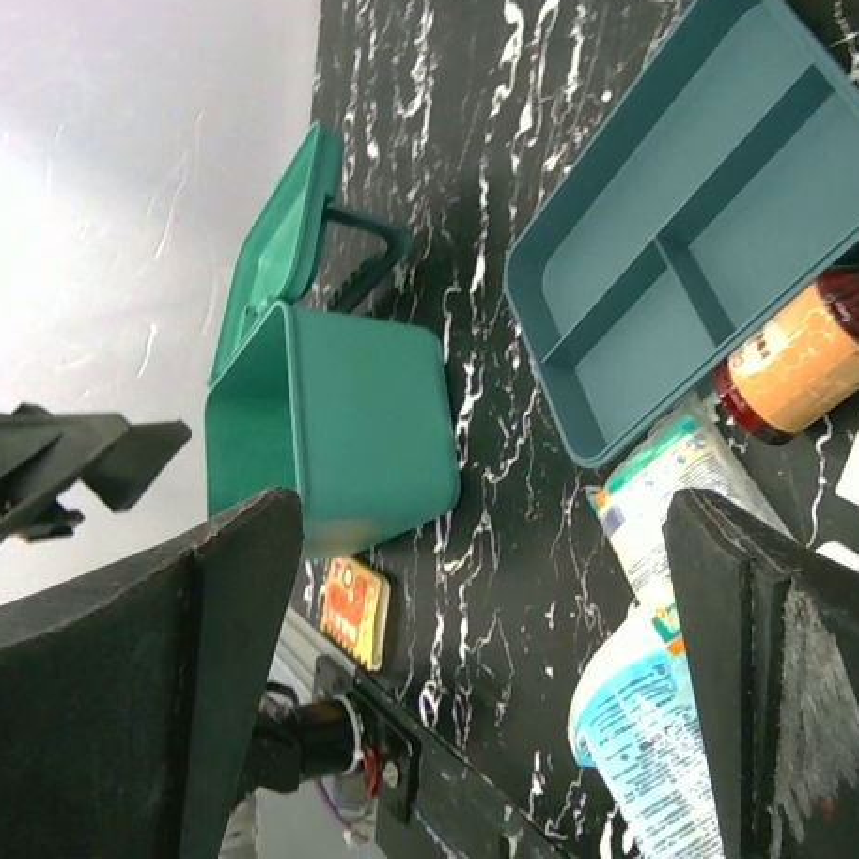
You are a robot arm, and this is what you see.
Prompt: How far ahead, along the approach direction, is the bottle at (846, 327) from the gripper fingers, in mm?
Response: Approx. 107 millimetres.

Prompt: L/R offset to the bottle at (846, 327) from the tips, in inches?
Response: Right by 5 inches.

